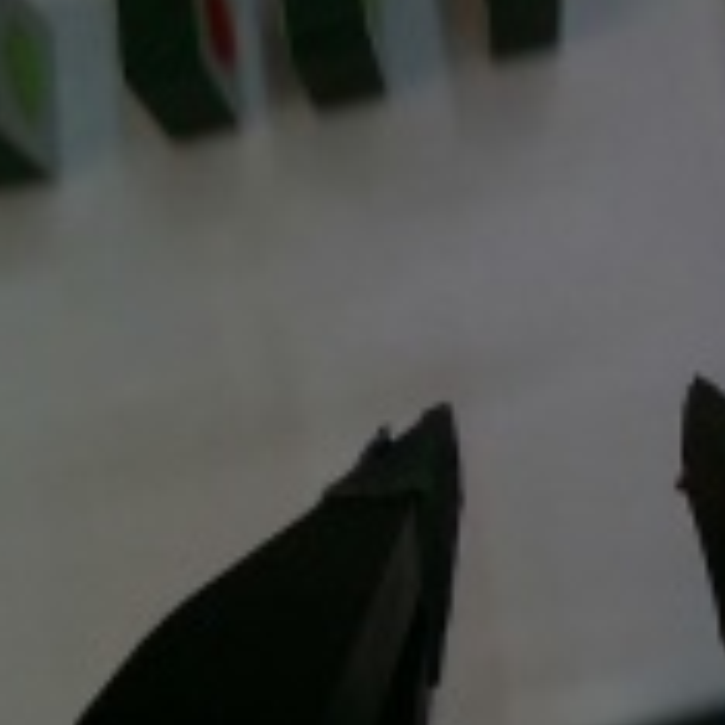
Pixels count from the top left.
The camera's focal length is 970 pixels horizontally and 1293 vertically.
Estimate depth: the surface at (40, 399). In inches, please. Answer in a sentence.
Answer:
Looking through the camera, the surface at (40, 399) is about 11.3 in away.
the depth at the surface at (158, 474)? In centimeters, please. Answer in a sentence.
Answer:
From the lens, the surface at (158, 474) is about 27.8 cm away.
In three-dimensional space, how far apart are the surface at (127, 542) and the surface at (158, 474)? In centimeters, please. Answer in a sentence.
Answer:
The direct distance between the surface at (127, 542) and the surface at (158, 474) works out to 1.6 cm.
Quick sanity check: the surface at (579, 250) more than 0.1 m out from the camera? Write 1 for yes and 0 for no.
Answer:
1
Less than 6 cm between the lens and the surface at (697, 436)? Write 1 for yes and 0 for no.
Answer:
0
